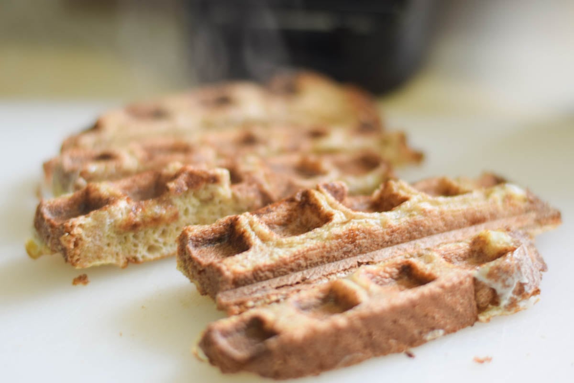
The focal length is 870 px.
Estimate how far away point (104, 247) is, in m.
0.27
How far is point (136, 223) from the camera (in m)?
0.27
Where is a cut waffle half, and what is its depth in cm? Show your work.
Pixel: (344, 235)
Edge pixels: (180, 269), (559, 212)
Size in the image = √((559 − 180)² + (269 − 212)²) = 383 px
True size ≈ 11.5 cm
Depth = focal length × true size / size in the image = 870 × 11.5 / 383 = 26.1 cm
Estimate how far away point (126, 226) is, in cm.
27.1
